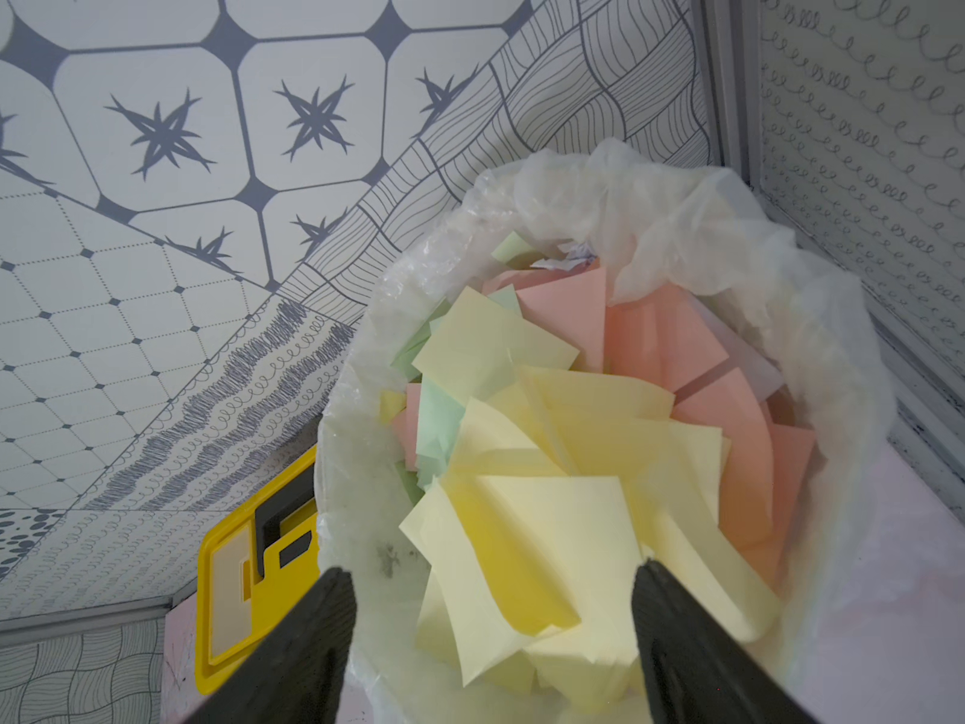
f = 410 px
(1) Would a student be correct in claiming the camera is closer to the pale yellow sticky note located at <569, 514> than to the peeled sticky note located at <564, 305>?
Solution: Yes.
(2) If the camera's view of one object were obstructed by the other after lining them up, which would be getting obstructed, the peeled sticky note located at <564, 305> or the pale yellow sticky note located at <569, 514>?
Solution: The peeled sticky note.
(3) From which side should air be blown at the bagged bin located at <669, 224> to move it toward the photo's middle, right or left?
Solution: Right.
